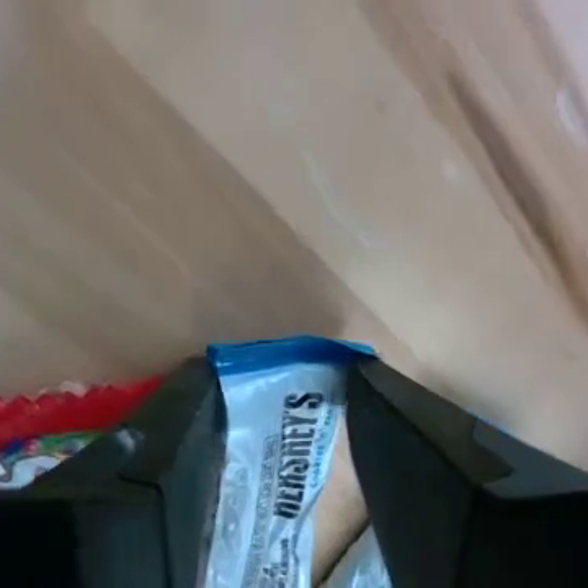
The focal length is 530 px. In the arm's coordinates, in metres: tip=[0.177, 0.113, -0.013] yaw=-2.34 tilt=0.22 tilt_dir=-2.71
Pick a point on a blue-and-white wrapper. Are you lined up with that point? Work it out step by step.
Blue-and-white wrapper: pixel (281, 449)
Spot straight below the gripper: (292, 381)
Gap right in the picture ≈ -0.006 m
Gap up in the picture ≈ -0.006 m
Picture right, in the arm's axes = (cos(yaw), sin(yaw)) = (cos(-2.34), sin(-2.34)) = (-0.696, -0.718)
Picture up, in the arm's axes = (-sin(yaw), cos(yaw)) = (0.718, -0.696)
Move = gap right · picture right + gap up · picture up = -0.006 · (-0.696, -0.718) + (-0.006) · (0.718, -0.696) = (0.000, 0.008) m
Goal = tip + move = (0.177, 0.113) + (0.000, 0.008) = (0.177, 0.121) m
Length of the move = √(0.000² + 0.008²) = 0.008 m
Lined up (within 0.02 m)? 0.008 < 0.02, so yes
